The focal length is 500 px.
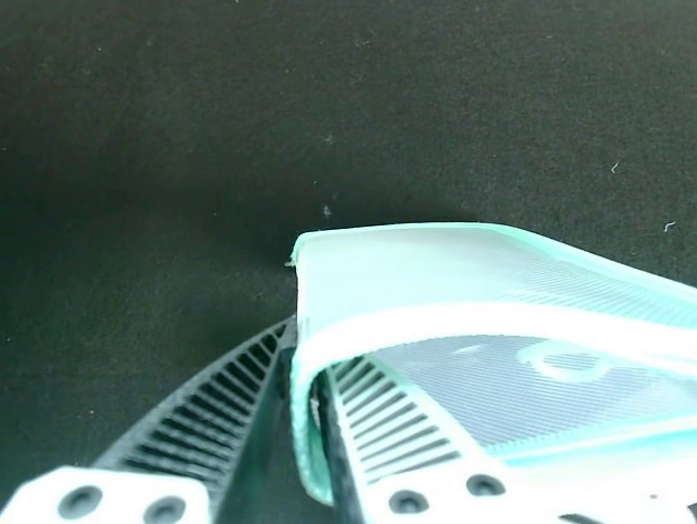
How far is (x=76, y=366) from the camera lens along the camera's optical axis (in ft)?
0.812

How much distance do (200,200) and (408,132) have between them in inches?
4.27

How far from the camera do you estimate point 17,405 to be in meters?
0.247

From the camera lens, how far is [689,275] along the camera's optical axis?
25.3cm

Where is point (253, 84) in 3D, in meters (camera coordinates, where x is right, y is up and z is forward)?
(-0.047, 0.088, 0.246)

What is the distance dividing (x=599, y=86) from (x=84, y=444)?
0.310 meters

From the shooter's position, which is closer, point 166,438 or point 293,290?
point 166,438

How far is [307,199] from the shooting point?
0.248 meters

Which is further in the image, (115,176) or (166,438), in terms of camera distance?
(115,176)

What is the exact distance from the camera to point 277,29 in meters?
0.246

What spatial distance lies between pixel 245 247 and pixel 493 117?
138mm

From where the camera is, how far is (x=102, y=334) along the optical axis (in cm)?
24.8

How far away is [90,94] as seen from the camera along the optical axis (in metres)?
0.244

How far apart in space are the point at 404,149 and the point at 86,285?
0.171 metres

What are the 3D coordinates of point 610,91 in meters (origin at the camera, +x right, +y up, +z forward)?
(0.129, 0.084, 0.251)

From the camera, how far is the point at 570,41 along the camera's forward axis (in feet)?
0.820

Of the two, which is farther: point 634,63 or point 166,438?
point 634,63

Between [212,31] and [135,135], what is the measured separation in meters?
0.064

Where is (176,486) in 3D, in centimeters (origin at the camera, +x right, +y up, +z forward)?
(-2.5, -3.3, 7.4)

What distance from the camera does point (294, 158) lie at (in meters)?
0.248
